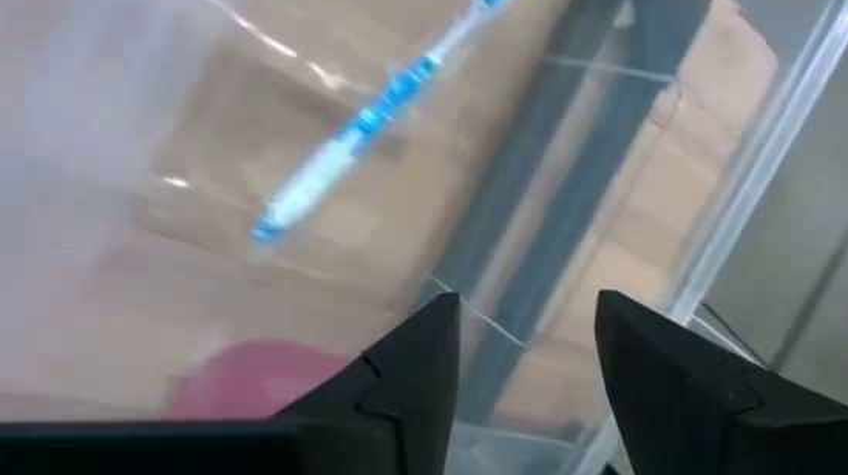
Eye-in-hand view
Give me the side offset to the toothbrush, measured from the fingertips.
8.8cm left

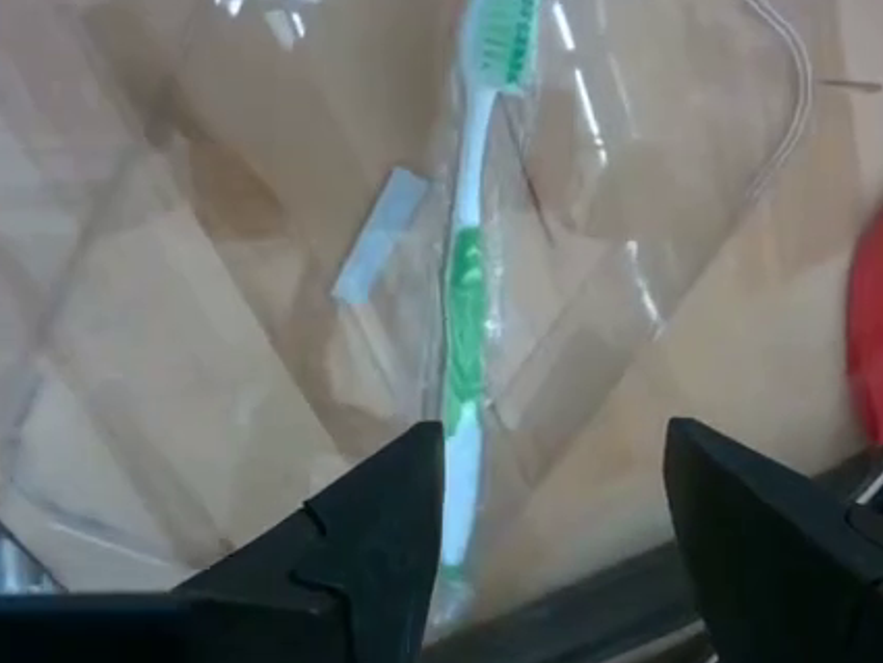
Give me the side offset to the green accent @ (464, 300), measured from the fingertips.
2.2cm left

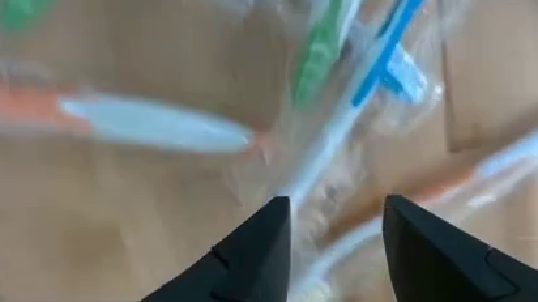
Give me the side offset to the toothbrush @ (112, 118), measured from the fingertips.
7.3cm left

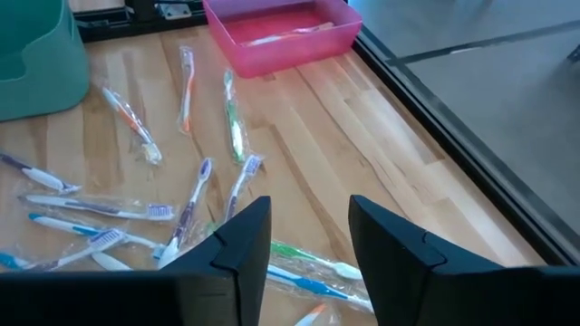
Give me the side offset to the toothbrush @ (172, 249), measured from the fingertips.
13.3cm left

